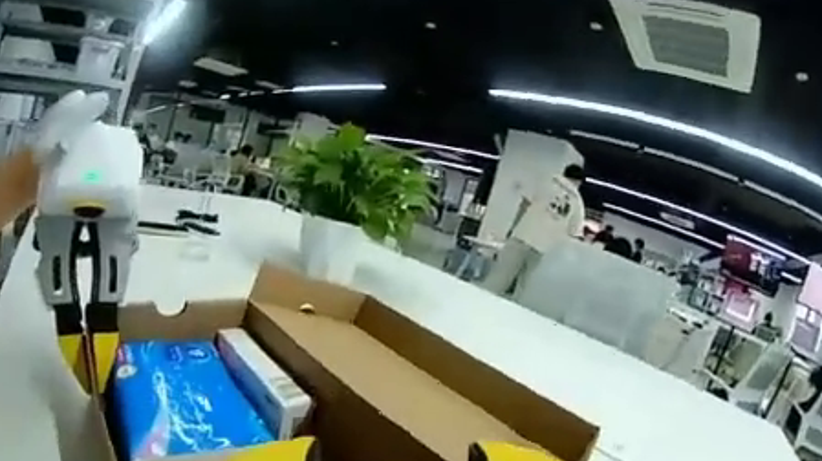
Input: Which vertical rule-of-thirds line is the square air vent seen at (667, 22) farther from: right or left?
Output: left
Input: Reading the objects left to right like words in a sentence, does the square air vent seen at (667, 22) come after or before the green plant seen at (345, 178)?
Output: after
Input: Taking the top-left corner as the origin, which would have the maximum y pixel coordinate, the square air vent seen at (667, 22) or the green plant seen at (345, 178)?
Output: the green plant
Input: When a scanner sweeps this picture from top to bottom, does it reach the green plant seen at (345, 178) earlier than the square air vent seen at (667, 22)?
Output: no
